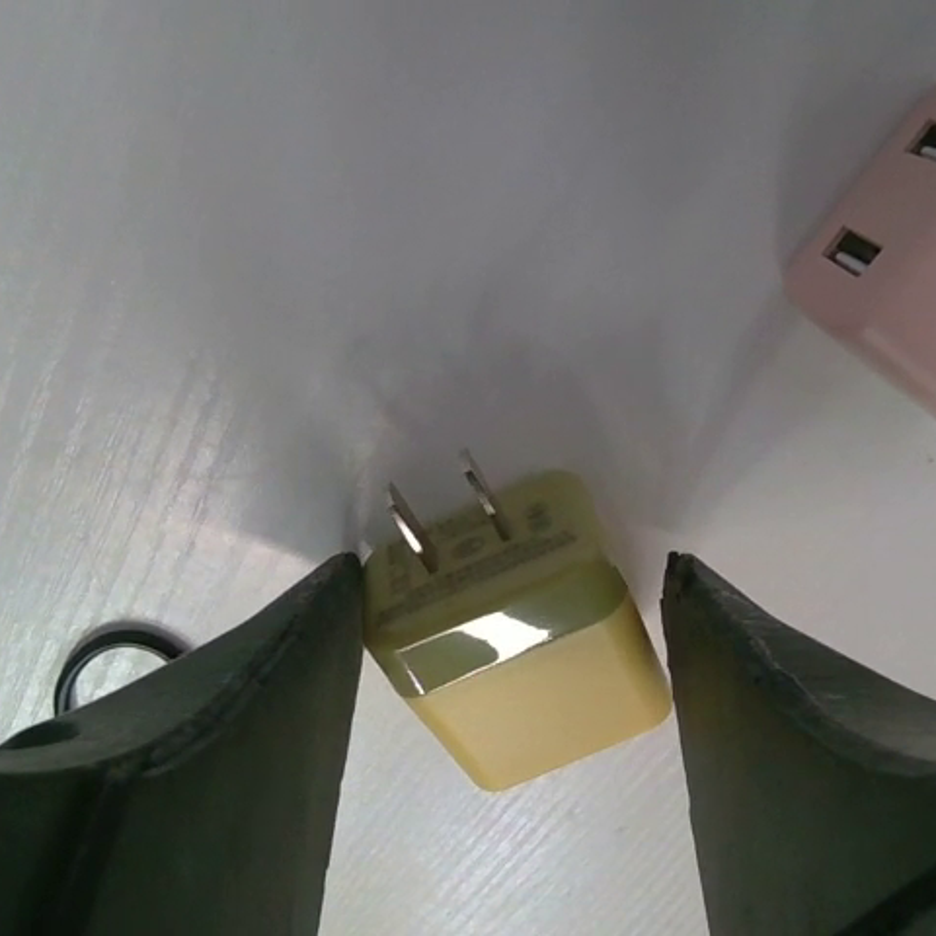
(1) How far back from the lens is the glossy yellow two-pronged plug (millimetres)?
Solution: 132mm.
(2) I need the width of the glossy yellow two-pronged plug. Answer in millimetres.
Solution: 40mm.
